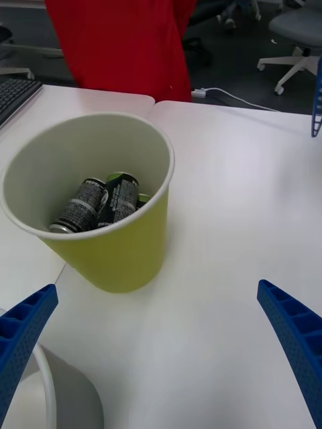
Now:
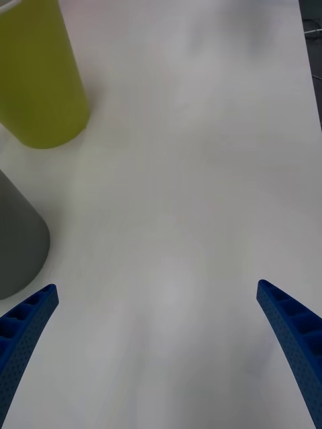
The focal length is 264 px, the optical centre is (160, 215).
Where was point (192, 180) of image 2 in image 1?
[282, 386]
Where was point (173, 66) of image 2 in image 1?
[258, 214]
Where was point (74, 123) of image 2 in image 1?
[149, 275]
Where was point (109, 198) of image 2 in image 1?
[179, 387]
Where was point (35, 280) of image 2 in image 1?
out of view
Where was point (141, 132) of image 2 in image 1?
[220, 297]
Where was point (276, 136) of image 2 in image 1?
out of view
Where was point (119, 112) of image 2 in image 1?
[196, 263]
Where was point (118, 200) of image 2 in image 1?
[190, 393]
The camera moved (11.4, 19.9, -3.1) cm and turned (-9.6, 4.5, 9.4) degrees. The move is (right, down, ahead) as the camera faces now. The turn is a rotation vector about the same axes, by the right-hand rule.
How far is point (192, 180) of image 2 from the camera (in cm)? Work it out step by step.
Match in image 1: (282, 386)
Lens distortion: small
Corrected for the turn = (282, 386) rotated by (9.6, -4.5, -9.4) degrees = (269, 307)
Shift in y = 307 − 180 = 127 px
Pixels from centre = 307 − 215 = 92 px
Depth = (focal length × move down − pixels from centre × move ahead) ÷ shift = (264 × 19.9 − 92 × (-3.1)) ÷ 127 = (5253.6 − (-285.2)) ÷ 127 = 5538.8 ÷ 127 = 43.6 cm
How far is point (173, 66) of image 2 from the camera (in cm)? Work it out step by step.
Match in image 1: (258, 214)
Lens distortion: small
Corrected for the turn = (258, 214) rotated by (9.6, -4.5, -9.4) degrees = (232, 156)
Shift in y = 156 − 66 = 90 px
Pixels from centre = 156 − 215 = -59 px
Depth = (focal length × move down − pixels from centre × move ahead) ÷ shift = (264 × 19.9 − (-59) × (-3.1)) ÷ 90 = (5253.6 − 182.9) ÷ 90 = 5070.7 ÷ 90 = 56.3 cm
